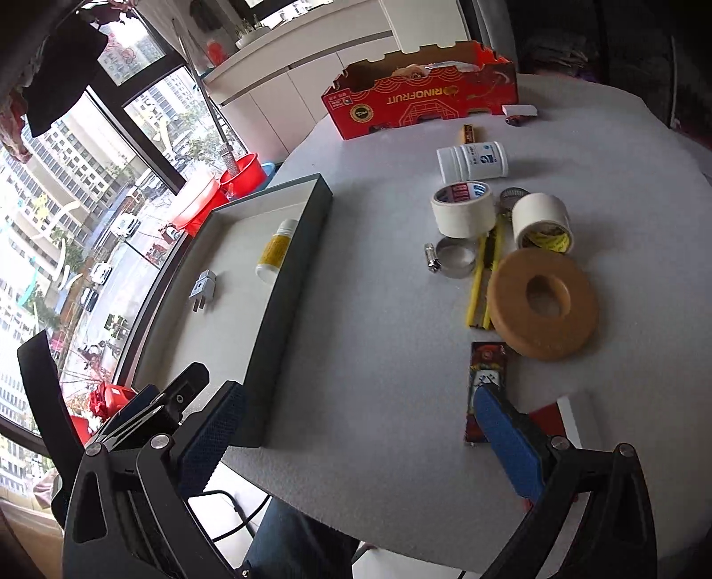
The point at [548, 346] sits 13.6cm from the camera.
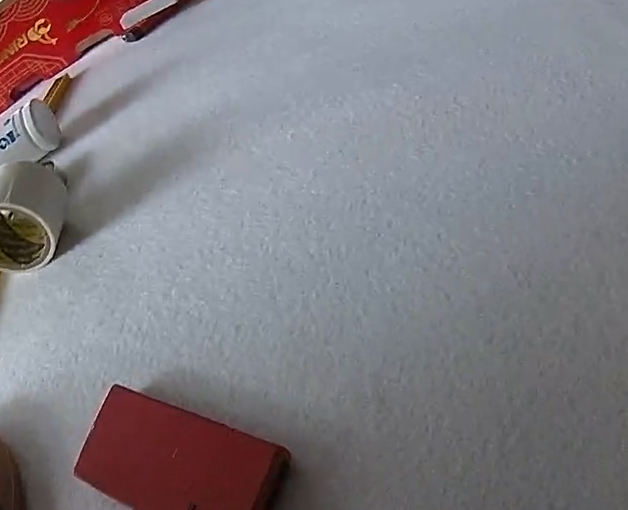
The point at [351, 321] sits 15.6cm from the camera.
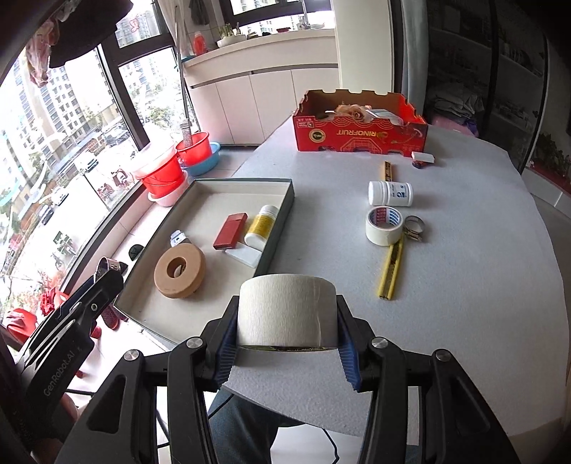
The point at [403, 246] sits 27.9cm from the camera.
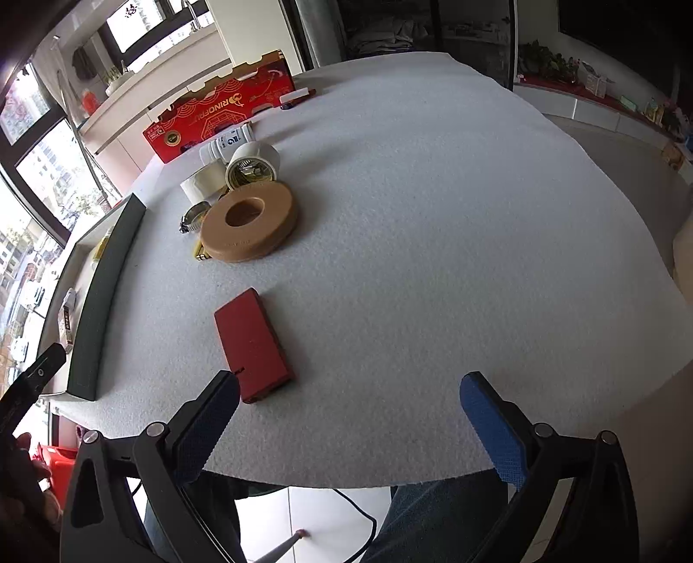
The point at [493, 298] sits 13.8cm from the camera.
